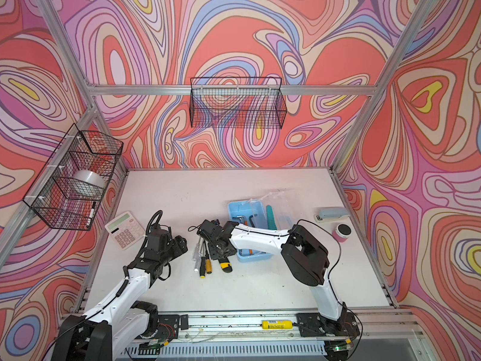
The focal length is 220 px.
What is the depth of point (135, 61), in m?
0.861
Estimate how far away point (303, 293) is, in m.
0.824
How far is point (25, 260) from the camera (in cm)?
63.4
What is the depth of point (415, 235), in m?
0.750
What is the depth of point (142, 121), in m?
1.061
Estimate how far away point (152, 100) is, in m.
0.981
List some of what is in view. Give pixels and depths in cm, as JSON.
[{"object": "white pink calculator", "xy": [126, 231], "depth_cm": 95.8}, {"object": "silver duct tape roll", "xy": [84, 184], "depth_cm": 70.7}, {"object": "grey stapler", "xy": [326, 213], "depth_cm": 98.6}, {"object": "aluminium base rail", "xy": [378, 324], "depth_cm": 76.8}]
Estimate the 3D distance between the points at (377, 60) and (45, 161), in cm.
122.7
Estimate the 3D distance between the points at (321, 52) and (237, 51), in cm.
32.7
